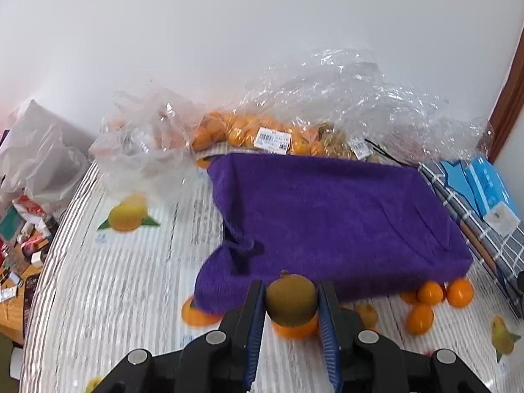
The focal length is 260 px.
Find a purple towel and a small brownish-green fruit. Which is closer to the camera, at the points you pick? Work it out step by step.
Purple towel: at (370, 229), depth ≈ 34.9 cm
Small brownish-green fruit: at (290, 295), depth ≈ 11.0 cm
Comparison: 11.0 < 34.9
Closer to the camera: small brownish-green fruit
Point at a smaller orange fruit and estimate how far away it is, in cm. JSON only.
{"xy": [420, 319], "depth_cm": 24.3}
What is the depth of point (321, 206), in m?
0.360
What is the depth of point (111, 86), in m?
0.375
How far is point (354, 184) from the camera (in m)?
0.409
